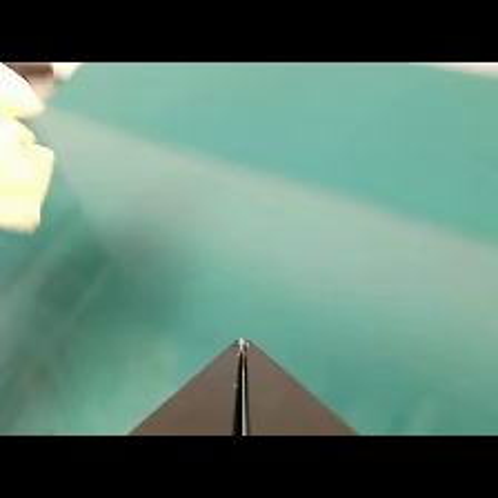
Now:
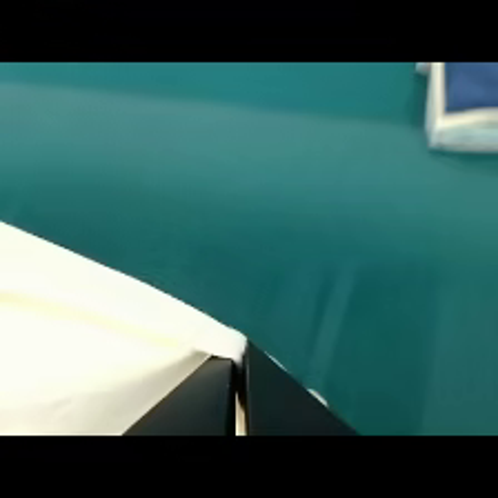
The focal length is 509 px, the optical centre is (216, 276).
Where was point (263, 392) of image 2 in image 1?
on the gripper
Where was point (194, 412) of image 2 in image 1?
on the gripper
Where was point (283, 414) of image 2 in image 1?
on the gripper
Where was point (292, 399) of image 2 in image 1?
on the gripper
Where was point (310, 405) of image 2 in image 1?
on the gripper
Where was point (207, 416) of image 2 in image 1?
on the gripper
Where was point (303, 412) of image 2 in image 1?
on the gripper
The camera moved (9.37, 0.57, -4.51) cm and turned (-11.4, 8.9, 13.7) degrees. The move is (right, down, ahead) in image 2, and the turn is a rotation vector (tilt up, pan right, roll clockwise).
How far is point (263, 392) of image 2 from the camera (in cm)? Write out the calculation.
Same point in image 1: it moves with the camera, so can't triangulate
Depth by eye ≈ 12.8 cm
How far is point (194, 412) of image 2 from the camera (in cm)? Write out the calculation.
Same point in image 1: it moves with the camera, so can't triangulate
Depth by eye ≈ 11.5 cm
